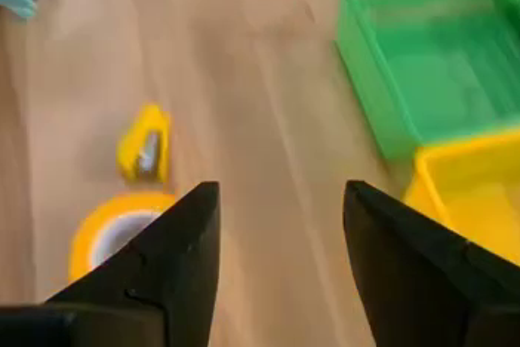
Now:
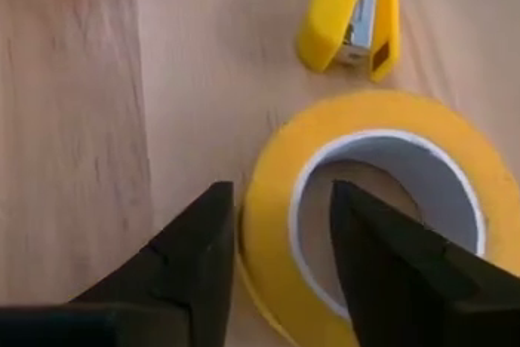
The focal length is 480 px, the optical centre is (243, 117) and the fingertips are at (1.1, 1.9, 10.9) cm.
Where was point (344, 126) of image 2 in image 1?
[122, 213]
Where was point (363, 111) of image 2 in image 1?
[133, 205]
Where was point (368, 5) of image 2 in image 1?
[151, 144]
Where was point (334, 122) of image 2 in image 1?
[118, 211]
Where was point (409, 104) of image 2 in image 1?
[155, 198]
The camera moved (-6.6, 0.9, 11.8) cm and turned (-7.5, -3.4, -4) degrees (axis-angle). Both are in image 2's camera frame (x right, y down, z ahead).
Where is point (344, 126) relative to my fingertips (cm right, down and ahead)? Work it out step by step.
In image 1: (122, 213)
Lens distortion: small
With the camera's turn undone = (122, 213) rotated by (7.5, 3.4, 4) degrees = (150, 141)
Shift in x = 150 − 344 = -194 px
Pixels from centre = 150 − 243 = -93 px
Depth = (focal length × move right − pixels from centre × move ahead) ÷ shift = (480 × (-6.6) − (-93) × 11.8) ÷ (-194) = (-3168 − (-1097.4)) ÷ (-194) = -2070.6 ÷ (-194) = 10.7 cm
Right of the camera = (x − centre x) × depth ÷ focal length = (344 − 243) × 10.7 ÷ 480 = 2.3 cm
Down from the camera = (y − centre y) × depth ÷ focal length = (126 − 117) × 10.7 ÷ 480 = 0.2 cm
Offset = (right, down, depth) − fingertips = (2.3, 0.2, 10.7) − (1.1, 1.9, 10.9) = (1.2, -1.7, -0.2) cm
Between the fingers? maybe
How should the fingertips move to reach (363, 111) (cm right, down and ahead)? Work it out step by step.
In image 1: (133, 205)
Lens distortion: small
With the camera's turn undone = (133, 205) rotated by (7.5, 3.4, 4) degrees = (160, 134)
Shift in x = 160 − 363 = -203 px
Pixels from centre = 160 − 243 = -83 px
Depth = (focal length × move right − pixels from centre × move ahead) ÷ shift = (480 × (-6.6) − (-83) × 11.8) ÷ (-203) = (-3168 − (-979.4)) ÷ (-203) = -2188.6 ÷ (-203) = 10.8 cm
Right of the camera = (x − centre x) × depth ÷ focal length = (363 − 243) × 10.8 ÷ 480 = 2.7 cm
Down from the camera = (y − centre y) × depth ÷ focal length = (111 − 117) × 10.8 ÷ 480 = -0.1 cm
Offset = (right, down, depth) − fingertips = (2.7, -0.1, 10.8) − (1.1, 1.9, 10.9) = (1.6, -2.0, -0.1) cm
Between the fingers? no
